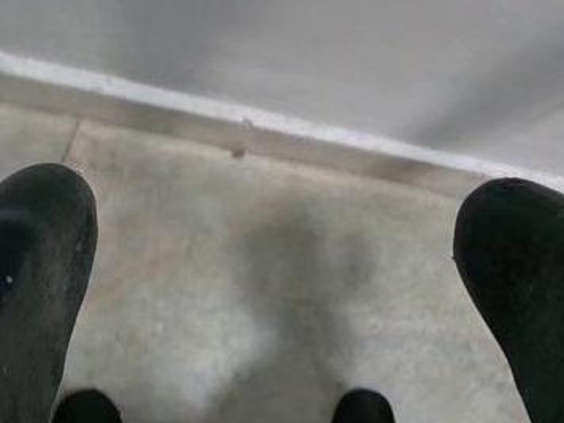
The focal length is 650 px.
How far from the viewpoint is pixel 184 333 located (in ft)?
2.186

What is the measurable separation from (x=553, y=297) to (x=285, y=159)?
2.116 ft

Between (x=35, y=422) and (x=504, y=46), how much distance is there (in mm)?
458

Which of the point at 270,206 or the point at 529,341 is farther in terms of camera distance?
the point at 270,206

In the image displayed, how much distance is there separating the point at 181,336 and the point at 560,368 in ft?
1.998

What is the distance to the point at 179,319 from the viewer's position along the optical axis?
667mm

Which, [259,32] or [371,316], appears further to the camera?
[371,316]

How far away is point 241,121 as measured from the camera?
63.8 cm

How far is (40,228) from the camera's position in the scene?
7.6cm

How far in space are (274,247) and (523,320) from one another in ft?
2.044

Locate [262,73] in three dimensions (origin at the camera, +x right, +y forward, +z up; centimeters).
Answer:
(-1.7, 55.1, 12.0)

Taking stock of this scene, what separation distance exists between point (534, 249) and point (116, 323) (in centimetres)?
60.4

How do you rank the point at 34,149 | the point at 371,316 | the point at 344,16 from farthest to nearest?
the point at 371,316, the point at 34,149, the point at 344,16

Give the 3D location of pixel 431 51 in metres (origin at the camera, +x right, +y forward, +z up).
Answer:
(0.113, 0.486, 0.121)

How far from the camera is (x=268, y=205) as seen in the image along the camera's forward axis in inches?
28.16

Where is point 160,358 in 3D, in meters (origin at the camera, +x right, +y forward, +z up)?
(-0.123, 0.655, -0.148)

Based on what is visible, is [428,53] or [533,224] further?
[428,53]

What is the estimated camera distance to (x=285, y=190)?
72.4 centimetres

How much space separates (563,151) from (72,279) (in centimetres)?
64.3

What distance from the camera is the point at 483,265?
0.099 meters

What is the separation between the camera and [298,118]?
640 millimetres

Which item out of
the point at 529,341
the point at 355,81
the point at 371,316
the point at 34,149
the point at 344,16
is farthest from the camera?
the point at 371,316

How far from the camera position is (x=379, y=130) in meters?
0.650
